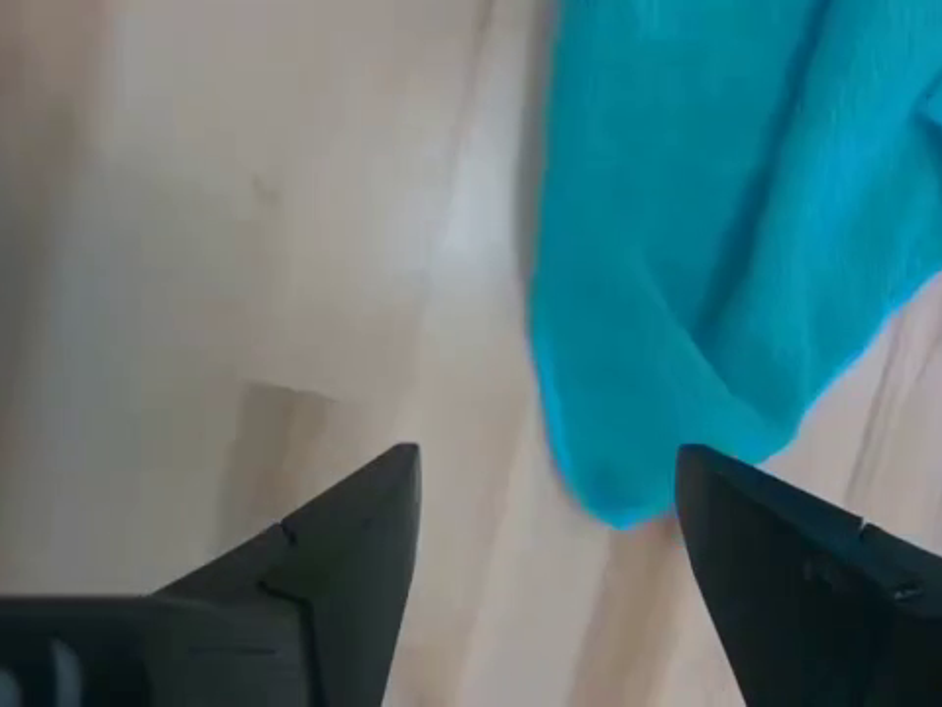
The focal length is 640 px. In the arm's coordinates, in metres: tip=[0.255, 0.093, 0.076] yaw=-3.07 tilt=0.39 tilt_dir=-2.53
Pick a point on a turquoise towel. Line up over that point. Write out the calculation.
Turquoise towel: pixel (772, 179)
Spot straight below the gripper: (424, 371)
Error right in the picture ≈ 0.128 m
Error up in the picture ≈ 0.062 m
Picture right, in the arm's axes = (cos(yaw), sin(yaw)) = (cos(-3.07), sin(-3.07)) = (-0.997, -0.072)
Picture up, in the arm's axes = (-sin(yaw), cos(yaw)) = (0.072, -0.997)
Move = error right × picture right + error up × picture up = 0.128 × (-0.997, -0.072) + 0.062 × (0.072, -0.997) = (-0.123, -0.071) m
Target = tip + move = (0.255, 0.093) + (-0.123, -0.071) = (0.132, 0.022) m
Length of the move = √((-0.123)² + (-0.071)²) = 0.142 m
Lined up to begin with (within 0.02 m)? 0.142 ≥ 0.02, so no
